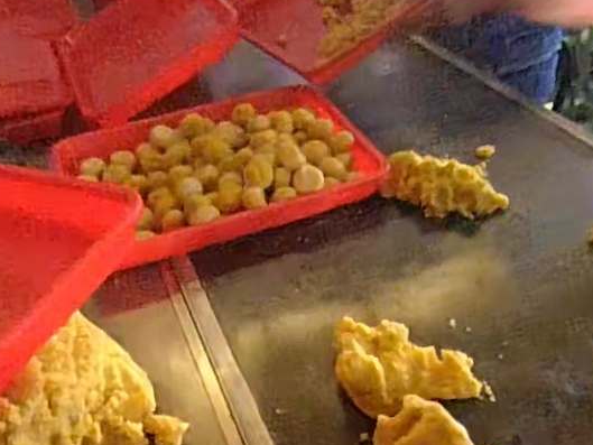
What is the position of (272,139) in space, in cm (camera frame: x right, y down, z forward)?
(-3.2, -11.1, 84.0)

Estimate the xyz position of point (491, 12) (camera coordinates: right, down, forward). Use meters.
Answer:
(0.351, -0.377, 1.138)

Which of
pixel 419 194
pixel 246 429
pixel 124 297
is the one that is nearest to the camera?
pixel 246 429

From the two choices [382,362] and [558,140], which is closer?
[382,362]

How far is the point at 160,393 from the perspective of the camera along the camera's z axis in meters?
0.583

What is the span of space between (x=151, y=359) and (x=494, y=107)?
71.6 cm

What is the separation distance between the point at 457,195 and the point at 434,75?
1.347 ft

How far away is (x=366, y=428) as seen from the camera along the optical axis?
541mm

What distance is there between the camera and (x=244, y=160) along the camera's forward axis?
790 mm

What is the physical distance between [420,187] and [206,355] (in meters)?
0.332

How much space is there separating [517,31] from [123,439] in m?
1.022

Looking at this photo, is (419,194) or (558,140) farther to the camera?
(558,140)

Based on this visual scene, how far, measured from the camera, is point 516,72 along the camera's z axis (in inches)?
47.78

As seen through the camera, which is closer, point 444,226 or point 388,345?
point 388,345

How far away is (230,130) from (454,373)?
1.759ft

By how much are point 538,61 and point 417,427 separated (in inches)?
37.89

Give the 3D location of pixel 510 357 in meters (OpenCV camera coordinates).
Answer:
(0.203, 0.128, 0.586)

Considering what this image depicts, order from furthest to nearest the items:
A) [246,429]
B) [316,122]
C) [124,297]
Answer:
1. [316,122]
2. [124,297]
3. [246,429]

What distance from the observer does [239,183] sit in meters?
0.768

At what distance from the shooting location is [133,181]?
0.831 meters

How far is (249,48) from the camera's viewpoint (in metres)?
1.045

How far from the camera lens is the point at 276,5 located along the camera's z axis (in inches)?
43.65

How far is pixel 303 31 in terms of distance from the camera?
1.071 metres
